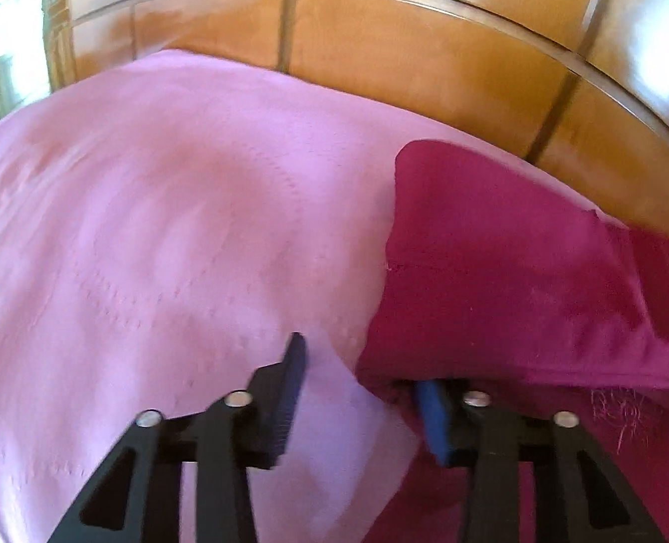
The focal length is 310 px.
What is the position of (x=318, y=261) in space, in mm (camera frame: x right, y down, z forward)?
(-8, -5, 162)

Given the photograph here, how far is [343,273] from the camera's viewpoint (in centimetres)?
15.9

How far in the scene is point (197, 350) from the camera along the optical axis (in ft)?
0.404

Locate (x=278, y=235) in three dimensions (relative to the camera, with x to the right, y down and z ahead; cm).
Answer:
(-3.1, -2.0, 16.9)

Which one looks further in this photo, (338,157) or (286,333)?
(338,157)

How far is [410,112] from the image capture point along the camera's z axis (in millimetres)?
328

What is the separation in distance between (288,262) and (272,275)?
12 mm

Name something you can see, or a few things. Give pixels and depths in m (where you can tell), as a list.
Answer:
- pink bedsheet (157, 233): 0.157 m
- glossy wooden panels (406, 57): 0.309 m
- crimson garment (507, 282)

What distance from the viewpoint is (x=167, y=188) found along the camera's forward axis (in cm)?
18.1

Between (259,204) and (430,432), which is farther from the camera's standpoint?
(259,204)

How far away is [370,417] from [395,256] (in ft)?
0.266

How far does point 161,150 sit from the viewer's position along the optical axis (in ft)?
0.684

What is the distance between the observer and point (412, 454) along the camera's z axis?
0.107 metres

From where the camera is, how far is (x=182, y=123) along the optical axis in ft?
0.785

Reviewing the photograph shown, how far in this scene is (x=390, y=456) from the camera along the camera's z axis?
10.6 centimetres

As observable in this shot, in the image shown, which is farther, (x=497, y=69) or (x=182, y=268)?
(x=497, y=69)

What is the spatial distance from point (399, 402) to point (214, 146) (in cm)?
22.0

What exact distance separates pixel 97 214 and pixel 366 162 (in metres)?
0.203
